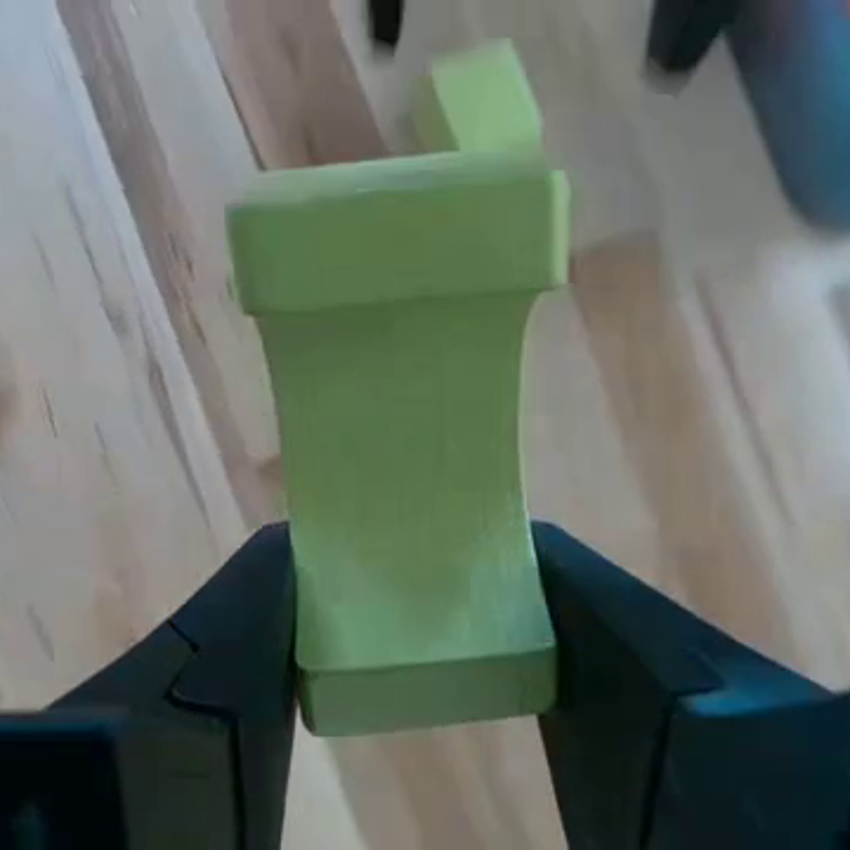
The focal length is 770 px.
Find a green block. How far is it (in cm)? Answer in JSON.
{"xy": [400, 251], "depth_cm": 7.4}
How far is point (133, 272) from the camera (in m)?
0.25
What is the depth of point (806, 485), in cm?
27.2
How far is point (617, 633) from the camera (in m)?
0.07
